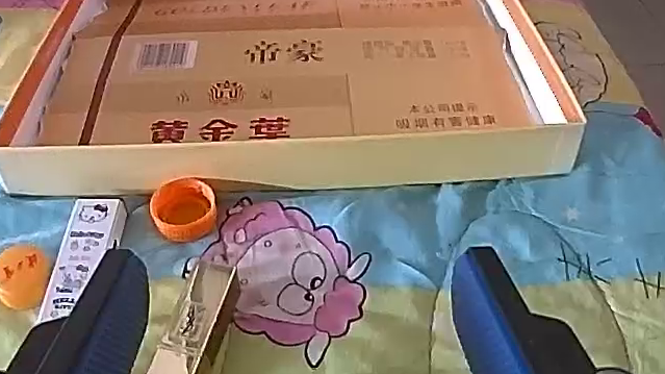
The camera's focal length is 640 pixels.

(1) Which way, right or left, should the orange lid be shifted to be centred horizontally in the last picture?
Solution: right
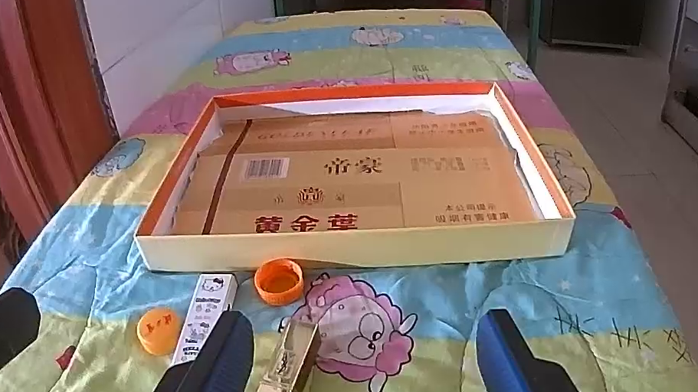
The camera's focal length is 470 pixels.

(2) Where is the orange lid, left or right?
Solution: left
